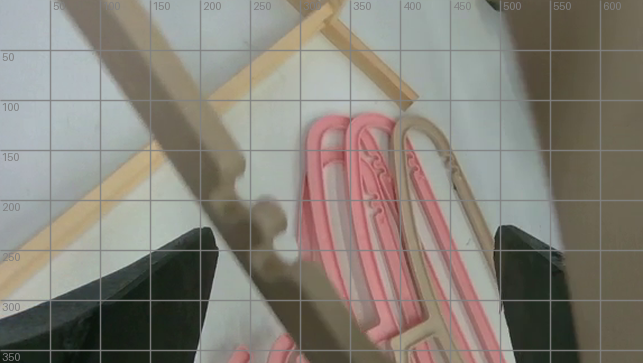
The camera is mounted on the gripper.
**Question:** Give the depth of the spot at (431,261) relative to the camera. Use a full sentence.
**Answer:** The estimated depth of the spot at (431,261) from the camera is 0.49 m.

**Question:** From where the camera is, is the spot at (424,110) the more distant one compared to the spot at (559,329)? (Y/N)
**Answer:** Y.

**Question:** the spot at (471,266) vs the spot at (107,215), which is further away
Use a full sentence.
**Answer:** Between the spot at (471,266) and the spot at (107,215), the greater distance from the camera belongs to the spot at (471,266).

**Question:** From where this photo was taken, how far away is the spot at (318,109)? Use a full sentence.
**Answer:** Looking through the camera, the spot at (318,109) is about 0.51 m away.

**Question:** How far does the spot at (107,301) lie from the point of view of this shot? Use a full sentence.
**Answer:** Measured from the camera, the spot at (107,301) is 0.09 m away.

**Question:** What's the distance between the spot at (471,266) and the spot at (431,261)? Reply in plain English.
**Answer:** Straight-line distance, the spot at (471,266) to the spot at (431,261): 0.05 m.

